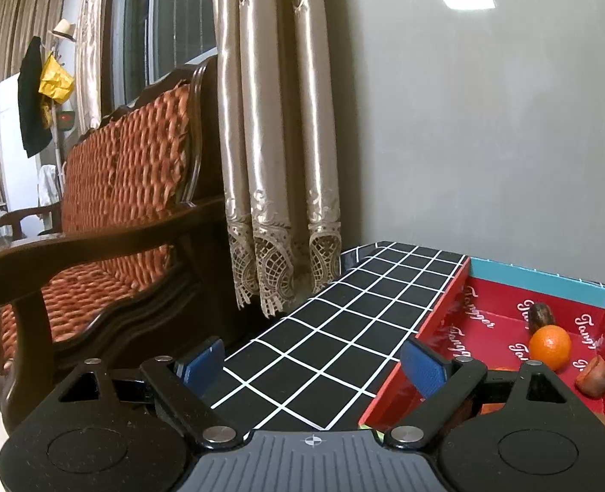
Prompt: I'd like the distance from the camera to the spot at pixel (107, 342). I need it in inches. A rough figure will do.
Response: around 19in

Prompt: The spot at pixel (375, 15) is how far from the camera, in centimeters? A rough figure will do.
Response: around 45cm

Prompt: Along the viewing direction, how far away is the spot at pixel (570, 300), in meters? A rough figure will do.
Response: around 0.23m

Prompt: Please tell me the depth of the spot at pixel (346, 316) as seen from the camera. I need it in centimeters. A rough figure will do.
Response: around 32cm

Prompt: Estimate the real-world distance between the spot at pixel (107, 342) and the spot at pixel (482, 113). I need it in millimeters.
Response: around 742mm

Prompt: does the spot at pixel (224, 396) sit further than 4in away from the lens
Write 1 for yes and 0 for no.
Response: 1

